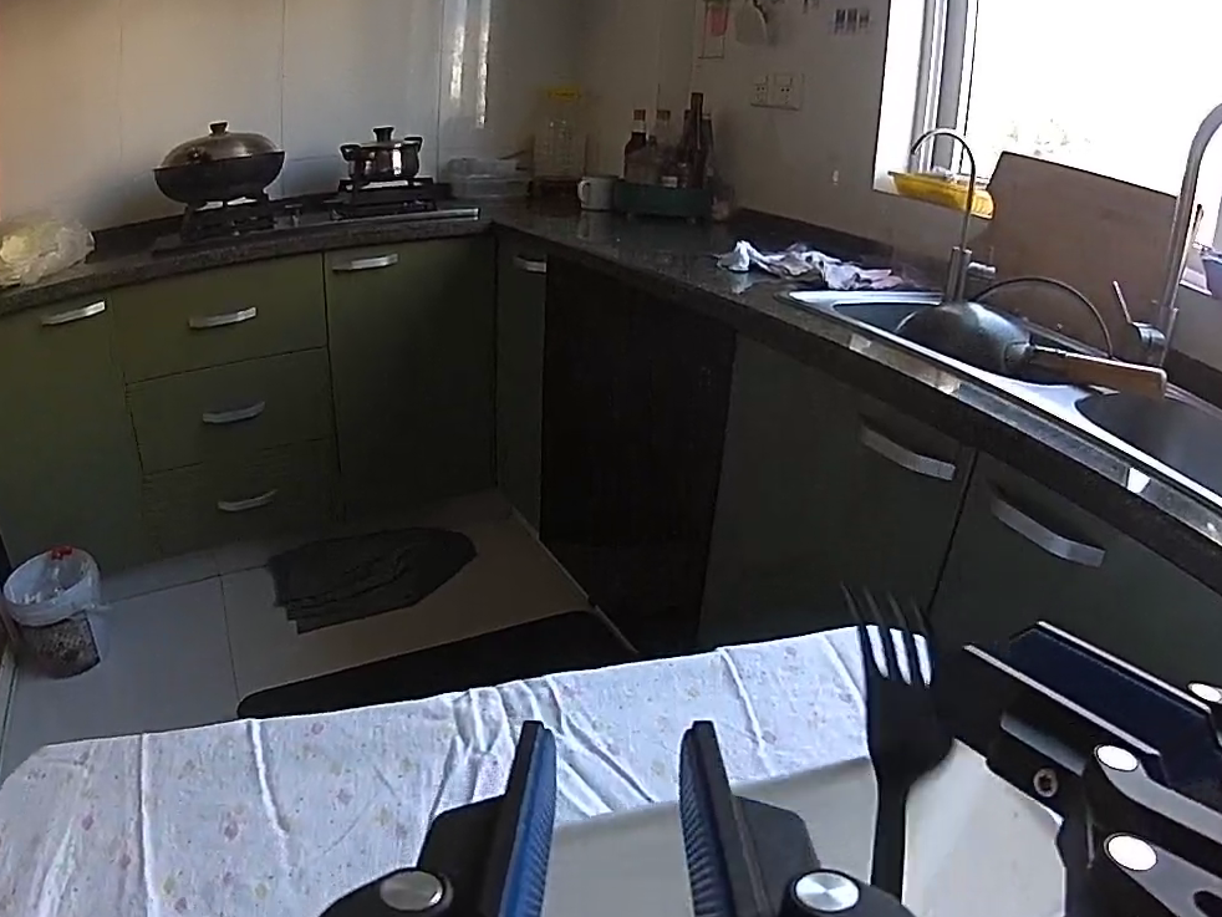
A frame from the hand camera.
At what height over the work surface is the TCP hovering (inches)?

7.7

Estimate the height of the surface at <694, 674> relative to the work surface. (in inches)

0.0

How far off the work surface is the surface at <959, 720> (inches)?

7.6

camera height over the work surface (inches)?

11.6

